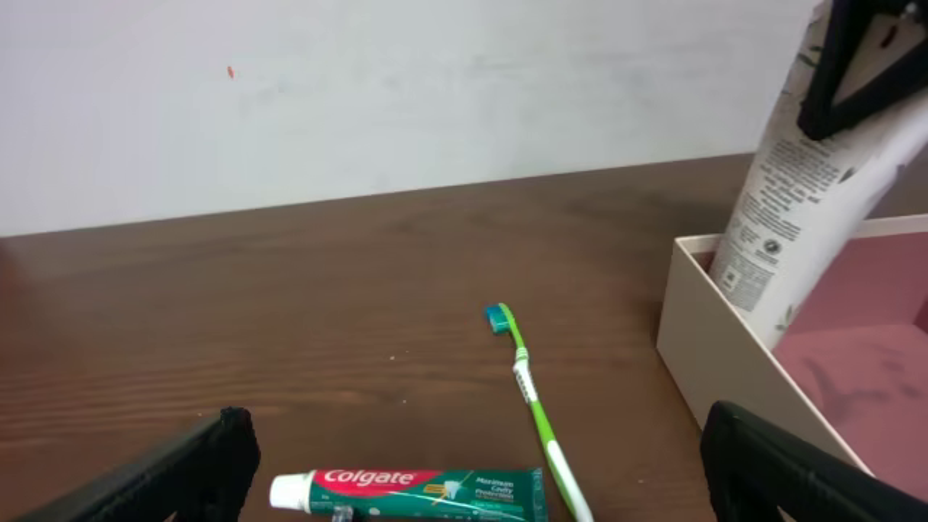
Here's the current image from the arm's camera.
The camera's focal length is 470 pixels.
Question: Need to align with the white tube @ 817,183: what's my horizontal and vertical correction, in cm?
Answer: right by 15.5, up by 1.3

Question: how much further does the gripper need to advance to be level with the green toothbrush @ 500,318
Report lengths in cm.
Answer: 24.6

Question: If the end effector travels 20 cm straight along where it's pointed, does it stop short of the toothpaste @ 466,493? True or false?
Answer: false

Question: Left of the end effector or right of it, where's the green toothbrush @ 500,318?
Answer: right

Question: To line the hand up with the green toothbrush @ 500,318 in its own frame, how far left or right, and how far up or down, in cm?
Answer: right by 2.6, down by 13.3

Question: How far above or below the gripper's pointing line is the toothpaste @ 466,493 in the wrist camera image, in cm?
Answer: down by 14.3

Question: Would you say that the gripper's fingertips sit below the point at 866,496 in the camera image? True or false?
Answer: false

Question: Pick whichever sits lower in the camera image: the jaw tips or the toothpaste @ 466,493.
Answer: the toothpaste @ 466,493

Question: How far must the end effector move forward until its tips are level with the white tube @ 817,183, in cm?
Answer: 13.0

